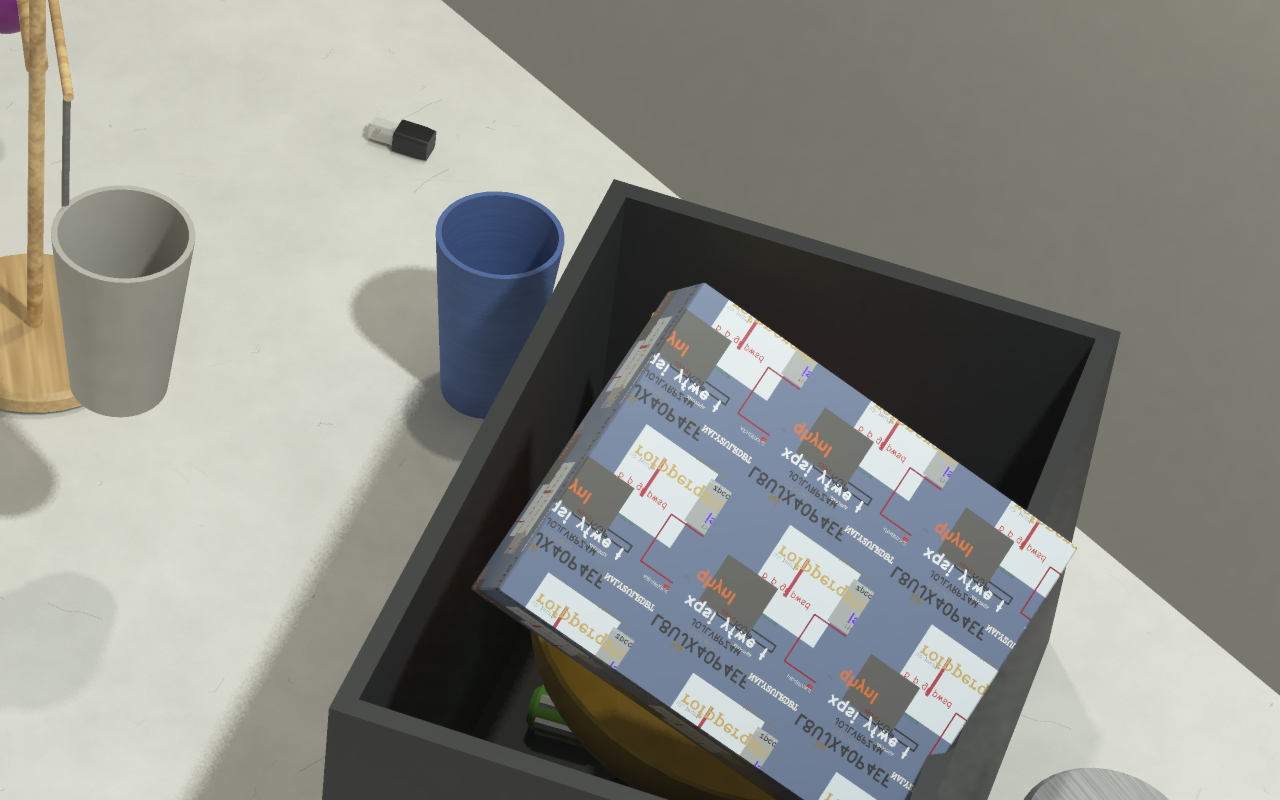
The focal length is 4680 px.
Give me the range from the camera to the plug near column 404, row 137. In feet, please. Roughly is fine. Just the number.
9

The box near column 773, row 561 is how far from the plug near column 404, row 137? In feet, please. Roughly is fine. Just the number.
2

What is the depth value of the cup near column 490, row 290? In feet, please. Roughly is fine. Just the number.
8

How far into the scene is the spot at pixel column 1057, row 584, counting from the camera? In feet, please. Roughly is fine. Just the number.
8

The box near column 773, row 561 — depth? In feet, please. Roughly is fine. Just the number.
7

